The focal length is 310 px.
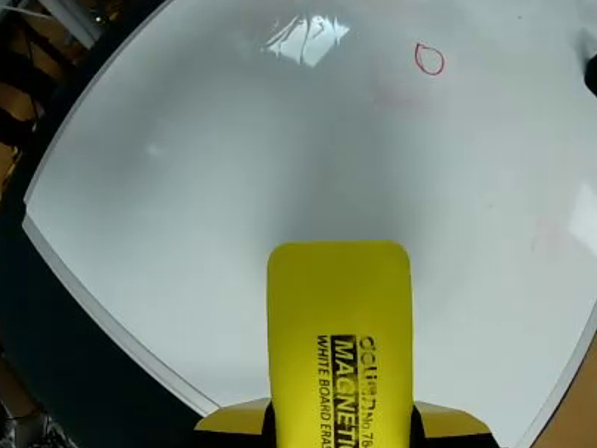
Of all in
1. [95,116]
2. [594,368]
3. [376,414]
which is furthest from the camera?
[95,116]

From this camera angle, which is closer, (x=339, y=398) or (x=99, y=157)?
(x=339, y=398)

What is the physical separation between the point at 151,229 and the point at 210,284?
0.071 m

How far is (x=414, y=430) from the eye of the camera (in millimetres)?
75

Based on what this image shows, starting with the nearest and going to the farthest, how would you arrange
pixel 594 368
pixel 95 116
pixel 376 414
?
1. pixel 376 414
2. pixel 594 368
3. pixel 95 116

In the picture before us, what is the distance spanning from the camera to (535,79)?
0.224m

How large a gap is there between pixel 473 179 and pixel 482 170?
0.012 meters

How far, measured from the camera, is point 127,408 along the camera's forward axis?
0.217m

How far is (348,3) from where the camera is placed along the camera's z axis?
259mm

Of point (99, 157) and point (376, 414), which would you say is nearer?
point (376, 414)

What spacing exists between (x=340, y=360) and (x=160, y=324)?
189 mm

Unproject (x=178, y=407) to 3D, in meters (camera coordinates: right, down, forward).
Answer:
(-0.106, 0.144, 0.211)

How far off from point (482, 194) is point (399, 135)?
0.260 ft

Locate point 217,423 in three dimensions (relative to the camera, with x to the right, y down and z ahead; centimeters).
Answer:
(-2.7, 5.8, 7.8)

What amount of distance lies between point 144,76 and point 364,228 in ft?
0.886

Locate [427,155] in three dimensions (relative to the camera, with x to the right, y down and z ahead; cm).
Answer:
(9.7, -5.5, 22.1)

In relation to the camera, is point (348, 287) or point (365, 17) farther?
point (365, 17)

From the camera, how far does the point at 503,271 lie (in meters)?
0.198

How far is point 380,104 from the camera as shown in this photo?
23.3 cm

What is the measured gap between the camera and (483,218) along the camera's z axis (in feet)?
0.680

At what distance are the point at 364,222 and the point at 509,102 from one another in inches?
7.15

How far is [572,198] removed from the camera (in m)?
0.200

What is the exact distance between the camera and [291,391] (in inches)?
3.30
